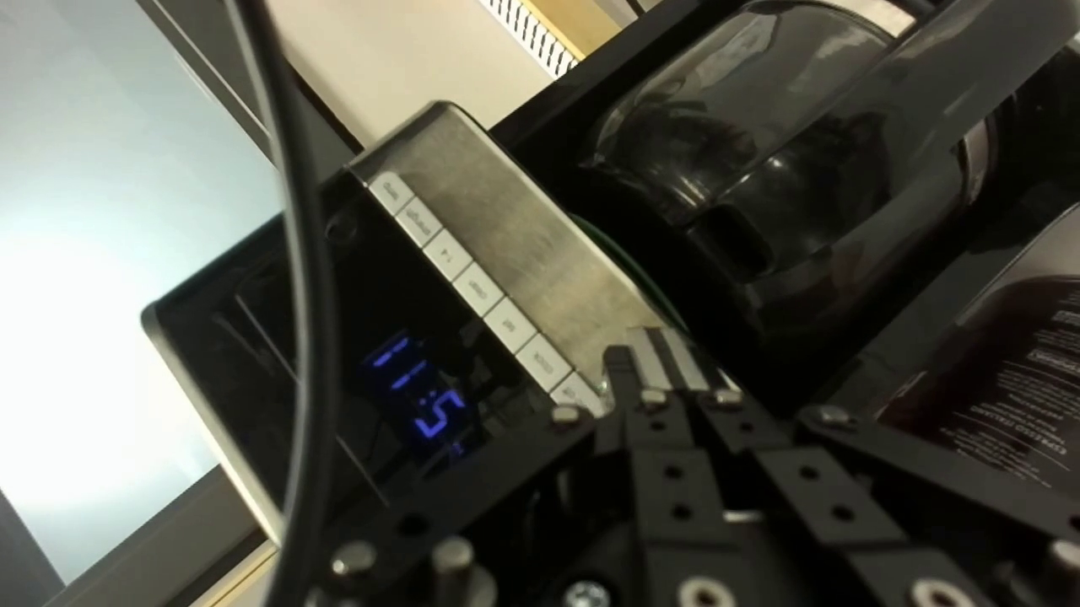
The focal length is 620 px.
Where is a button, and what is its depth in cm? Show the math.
Location: (511, 327)
Endpoints: (494, 307), (525, 342)
Span in the image = sqrt((525 - 494)^2 + (342 - 307)^2) = 47 px
True span ≈ 1.5 cm
Depth = focal length * true span / span in the image = 620 * 1.5 / 47 = 19.8 cm
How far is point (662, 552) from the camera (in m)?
0.078
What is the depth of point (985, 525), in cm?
9.9
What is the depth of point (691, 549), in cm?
7.9
